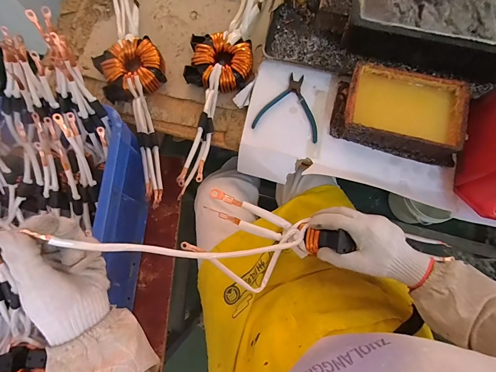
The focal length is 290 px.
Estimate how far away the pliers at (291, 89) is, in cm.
58.5
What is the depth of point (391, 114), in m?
0.51
